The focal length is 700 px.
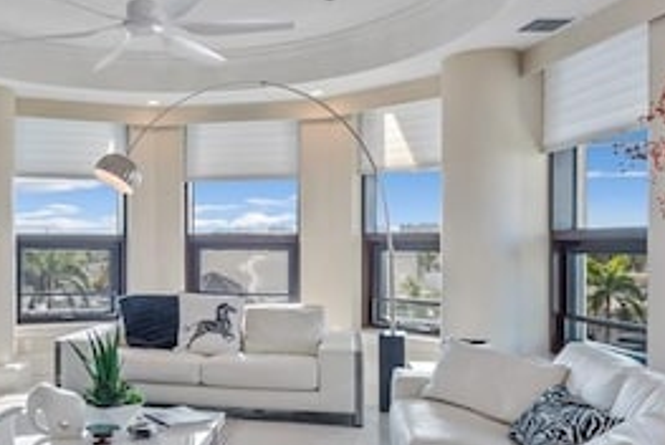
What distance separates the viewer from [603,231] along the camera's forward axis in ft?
16.0

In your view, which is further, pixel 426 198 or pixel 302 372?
pixel 426 198

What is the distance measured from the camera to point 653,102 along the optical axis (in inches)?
165

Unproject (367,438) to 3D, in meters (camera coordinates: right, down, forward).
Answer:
(0.18, 1.39, 4.60)

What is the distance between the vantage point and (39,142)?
19.8 ft

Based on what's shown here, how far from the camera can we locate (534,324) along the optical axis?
17.5 ft

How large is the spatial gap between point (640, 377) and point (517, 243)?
85.0 inches

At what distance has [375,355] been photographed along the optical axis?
619 centimetres

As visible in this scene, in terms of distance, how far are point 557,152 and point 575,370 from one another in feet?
6.59

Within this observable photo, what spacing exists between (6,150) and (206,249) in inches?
81.3

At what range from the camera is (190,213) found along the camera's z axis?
6.60m

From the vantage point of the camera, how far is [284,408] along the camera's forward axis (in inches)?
191

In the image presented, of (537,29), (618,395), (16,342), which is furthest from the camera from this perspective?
(16,342)

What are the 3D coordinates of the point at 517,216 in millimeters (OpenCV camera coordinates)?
(1201, -27, 5336)

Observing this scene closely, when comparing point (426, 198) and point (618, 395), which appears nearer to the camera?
point (618, 395)

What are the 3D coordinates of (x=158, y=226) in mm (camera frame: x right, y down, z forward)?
(-1687, 39, 6498)

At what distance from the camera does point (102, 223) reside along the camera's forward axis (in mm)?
6410

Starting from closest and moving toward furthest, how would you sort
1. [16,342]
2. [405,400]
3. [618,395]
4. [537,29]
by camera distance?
[618,395] → [405,400] → [537,29] → [16,342]

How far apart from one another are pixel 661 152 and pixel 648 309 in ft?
4.06

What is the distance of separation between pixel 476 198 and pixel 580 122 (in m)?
0.82

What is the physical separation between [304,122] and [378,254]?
4.41 ft

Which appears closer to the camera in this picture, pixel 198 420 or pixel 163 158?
pixel 198 420

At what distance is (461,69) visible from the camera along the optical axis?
5.42 metres
